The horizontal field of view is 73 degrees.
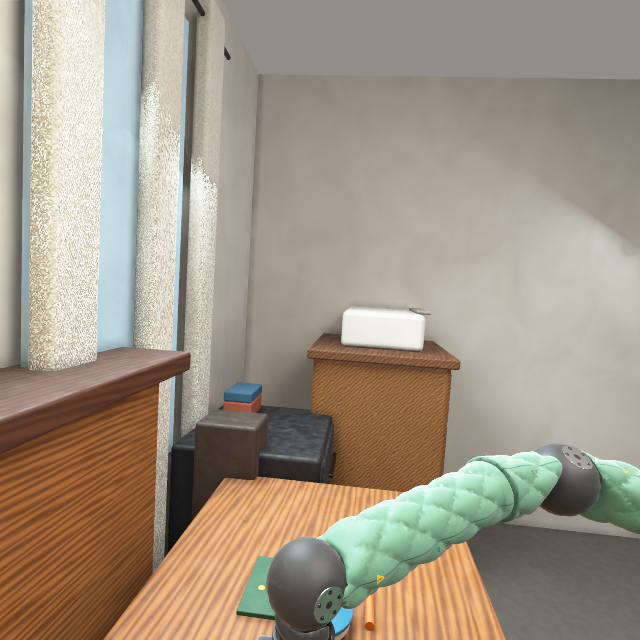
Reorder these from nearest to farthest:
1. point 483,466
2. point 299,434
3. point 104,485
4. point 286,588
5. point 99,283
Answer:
point 286,588 → point 483,466 → point 104,485 → point 99,283 → point 299,434

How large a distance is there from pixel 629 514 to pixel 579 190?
8.660ft

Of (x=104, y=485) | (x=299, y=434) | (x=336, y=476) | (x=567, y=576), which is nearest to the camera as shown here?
(x=104, y=485)

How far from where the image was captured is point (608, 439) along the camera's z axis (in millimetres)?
2859

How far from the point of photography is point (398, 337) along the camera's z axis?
229.2cm

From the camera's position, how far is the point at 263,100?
2.944m

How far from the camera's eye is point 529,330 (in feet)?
9.399

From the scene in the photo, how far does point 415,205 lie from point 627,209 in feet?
4.362

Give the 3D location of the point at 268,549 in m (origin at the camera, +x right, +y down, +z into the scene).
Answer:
(-0.143, 0.636, 1.197)

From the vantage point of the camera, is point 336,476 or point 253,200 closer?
point 336,476

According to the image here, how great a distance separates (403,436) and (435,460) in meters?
0.200

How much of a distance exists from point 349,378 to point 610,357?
1.856 metres

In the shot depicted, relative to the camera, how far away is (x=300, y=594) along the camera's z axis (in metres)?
0.434

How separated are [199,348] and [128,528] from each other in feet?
2.767

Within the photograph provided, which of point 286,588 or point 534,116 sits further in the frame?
point 534,116

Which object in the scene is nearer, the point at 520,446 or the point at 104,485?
the point at 104,485

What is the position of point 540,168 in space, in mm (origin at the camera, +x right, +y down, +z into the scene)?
(1424, -979, 2791)

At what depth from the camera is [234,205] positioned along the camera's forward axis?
8.579 feet

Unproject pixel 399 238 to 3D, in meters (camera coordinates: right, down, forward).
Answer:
(0.536, -0.549, 2.912)

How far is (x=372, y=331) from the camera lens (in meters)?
2.305

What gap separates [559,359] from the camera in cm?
285.8

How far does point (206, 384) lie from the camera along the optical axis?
6.577ft

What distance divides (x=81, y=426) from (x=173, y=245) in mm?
803
